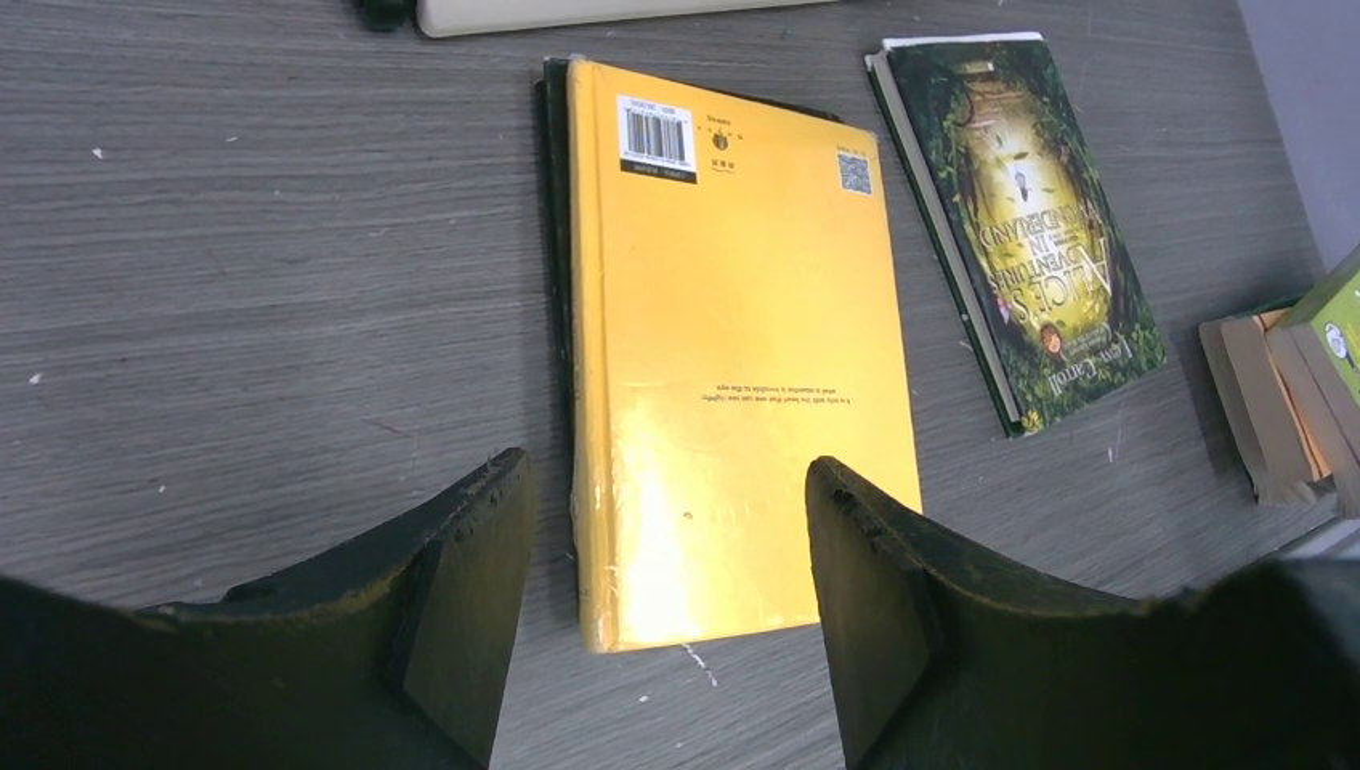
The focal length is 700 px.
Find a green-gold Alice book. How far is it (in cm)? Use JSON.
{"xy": [1027, 209], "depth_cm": 39.0}
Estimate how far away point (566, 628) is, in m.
0.250
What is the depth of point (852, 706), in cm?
11.0
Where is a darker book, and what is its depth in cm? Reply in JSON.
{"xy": [554, 241], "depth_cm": 27.4}
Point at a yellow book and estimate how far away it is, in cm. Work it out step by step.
Position in the image: (722, 289)
Edge pixels: (706, 90), (758, 632)
Span in the image = sqrt((758 - 706)**2 + (632 - 90)**2) = 544 px
Real span ~ 21.3 cm
Depth = focal length * real span / span in the image = 700 * 21.3 / 544 = 27.4 cm
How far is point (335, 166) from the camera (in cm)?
24.4
